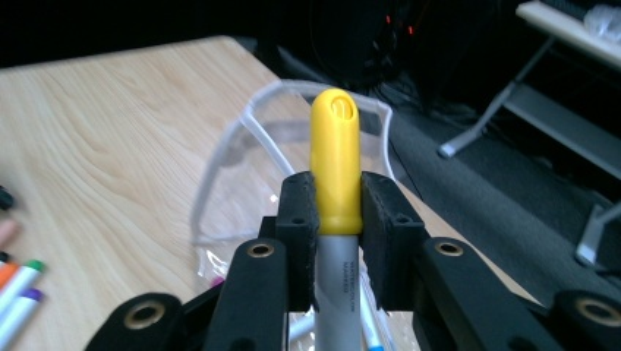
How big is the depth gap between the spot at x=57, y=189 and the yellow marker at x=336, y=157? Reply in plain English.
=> It's 263 mm farther away.
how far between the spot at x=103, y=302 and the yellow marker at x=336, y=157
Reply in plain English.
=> 317 mm
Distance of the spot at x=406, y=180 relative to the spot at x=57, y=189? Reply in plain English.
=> It's about 1334 mm.
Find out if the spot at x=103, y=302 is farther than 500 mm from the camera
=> No.
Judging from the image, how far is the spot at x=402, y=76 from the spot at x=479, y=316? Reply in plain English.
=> Close to 2096 mm.
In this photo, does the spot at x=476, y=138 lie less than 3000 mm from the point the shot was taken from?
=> Yes.
